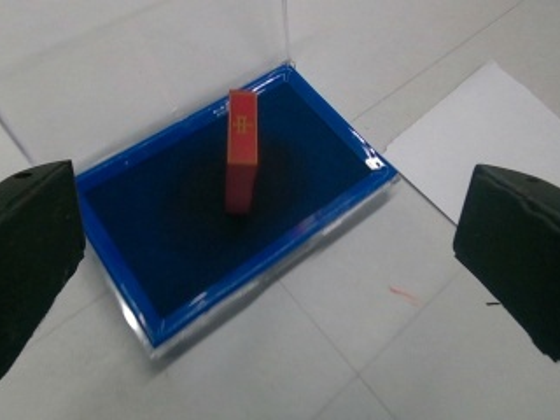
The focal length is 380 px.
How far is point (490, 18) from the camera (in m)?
0.250
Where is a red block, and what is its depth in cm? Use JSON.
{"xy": [242, 151], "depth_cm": 12.9}
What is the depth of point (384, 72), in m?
0.224
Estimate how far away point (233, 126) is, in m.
0.133
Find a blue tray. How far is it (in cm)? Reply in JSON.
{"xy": [126, 179], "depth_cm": 17.1}
